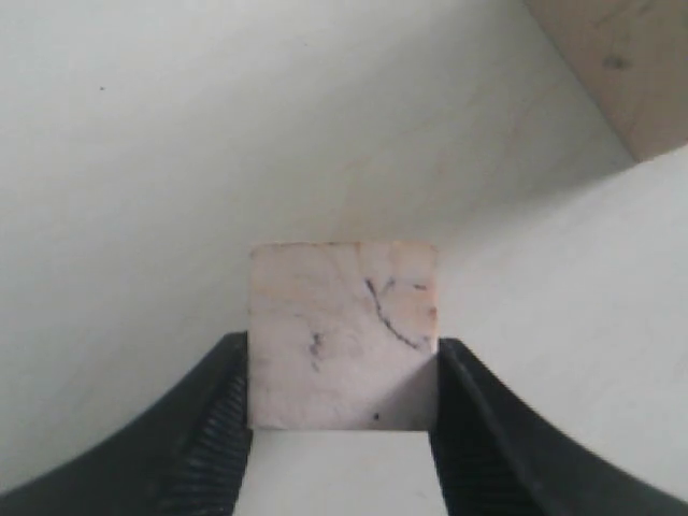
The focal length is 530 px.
Input: Is it the case that point (476, 388) is closer to the camera than point (102, 103)? Yes or no?
Output: Yes
Input: Point (291, 113) is how far from the camera? Report lengths in mm. A rough figure will do. Leave out the unit.
Output: 174
Input: What is the distance between the camera and point (72, 403)? Report lengths in mm. A rough figure will do. Leave out the unit.
Output: 169
